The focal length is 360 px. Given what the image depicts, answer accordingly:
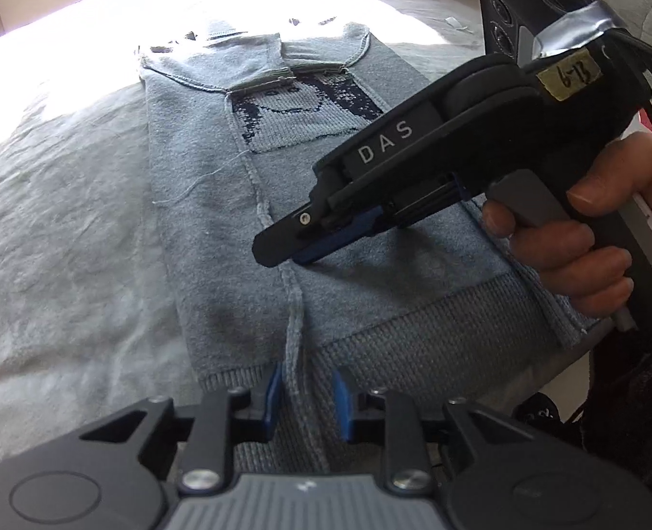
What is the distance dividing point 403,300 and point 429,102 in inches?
4.29

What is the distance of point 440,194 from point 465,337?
75 millimetres

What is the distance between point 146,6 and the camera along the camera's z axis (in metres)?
0.595

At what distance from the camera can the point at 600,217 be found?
0.114 m

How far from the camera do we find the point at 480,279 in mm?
197

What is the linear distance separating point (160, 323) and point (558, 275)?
0.196 metres

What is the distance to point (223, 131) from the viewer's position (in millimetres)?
260

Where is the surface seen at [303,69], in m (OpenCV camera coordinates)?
(-0.020, -0.201, 0.330)

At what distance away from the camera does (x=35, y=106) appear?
1.078 feet

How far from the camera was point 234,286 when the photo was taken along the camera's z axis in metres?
0.181

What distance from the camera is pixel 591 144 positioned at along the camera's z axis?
0.109 m

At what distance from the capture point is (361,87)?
31.6 cm

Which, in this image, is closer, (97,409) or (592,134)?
(592,134)

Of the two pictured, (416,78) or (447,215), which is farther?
(416,78)

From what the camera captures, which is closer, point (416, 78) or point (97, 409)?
point (97, 409)

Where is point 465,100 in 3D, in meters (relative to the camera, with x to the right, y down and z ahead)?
(0.043, -0.051, 0.096)

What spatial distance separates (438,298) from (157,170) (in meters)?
0.205

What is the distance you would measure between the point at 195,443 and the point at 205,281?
0.122 meters

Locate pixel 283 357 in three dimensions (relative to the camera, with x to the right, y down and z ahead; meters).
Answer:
(-0.019, 0.043, 0.161)

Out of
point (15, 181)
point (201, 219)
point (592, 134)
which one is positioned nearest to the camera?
point (592, 134)

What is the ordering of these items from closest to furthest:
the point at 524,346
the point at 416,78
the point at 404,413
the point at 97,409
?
the point at 404,413 < the point at 97,409 < the point at 524,346 < the point at 416,78

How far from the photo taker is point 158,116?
0.274 m

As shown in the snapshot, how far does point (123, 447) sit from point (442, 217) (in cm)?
21.6
